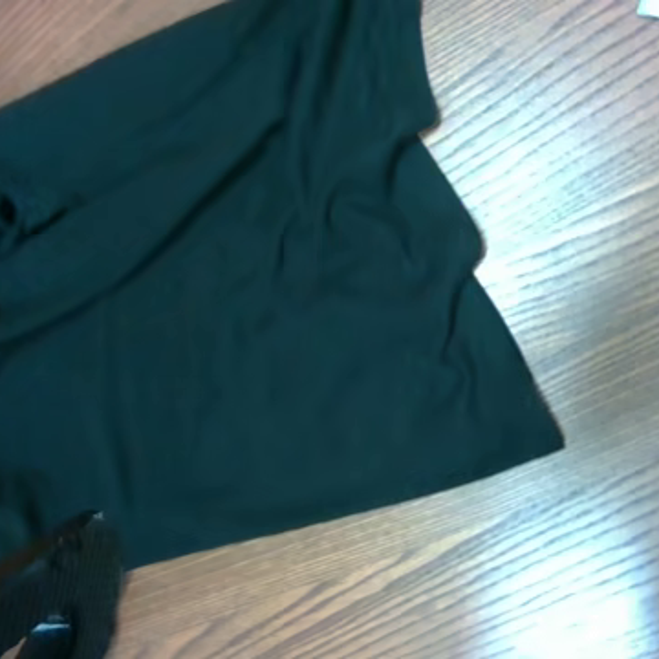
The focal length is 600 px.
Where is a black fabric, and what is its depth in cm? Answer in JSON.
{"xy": [187, 341], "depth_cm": 45.8}
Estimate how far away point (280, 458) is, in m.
0.45
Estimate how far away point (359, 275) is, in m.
0.42
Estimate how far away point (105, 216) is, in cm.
46.4
